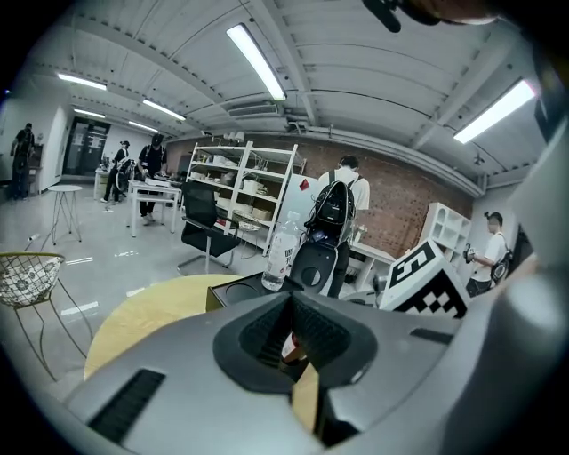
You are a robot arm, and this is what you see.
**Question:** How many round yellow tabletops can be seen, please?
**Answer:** Just one

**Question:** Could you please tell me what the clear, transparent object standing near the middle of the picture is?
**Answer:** A plastic bottle

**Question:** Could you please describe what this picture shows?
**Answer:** A wide-angle view from a gripper shows a bright workshop-like room with tables, chairs, shelves, a brick wall and several people.

**Question:** Work out how far point (392, 211) is from the camera's viewpoint. A rough figure will do. Use a full sentence.
**Answer:** The camera's distance to point (392, 211) comes out to 2.1 meters.

**Question:** how far away is the box located at (238, 291) from point (205, 308)
A rough figure will do. Use a full sentence.
**Answer:** Taking depth into account, point (205, 308) and the box located at (238, 291) are 0.1 meters apart.

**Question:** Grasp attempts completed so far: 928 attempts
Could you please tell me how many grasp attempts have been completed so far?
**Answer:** 928 attempts

**Question:** When you look at this picture and think about how far things are from the camera, which would you say is nearer, the box located at (238, 291) or point (305, 185)? Use a full sentence.
**Answer:** Of the box located at (238, 291) and point (305, 185), the camera is closer to the box located at (238, 291).

**Question:** Tell me the distance between the camera and point (265, 214). A rough figure will do. Use a full sentence.
**Answer:** Measured from the camera, point (265, 214) is 2.3 meters away.

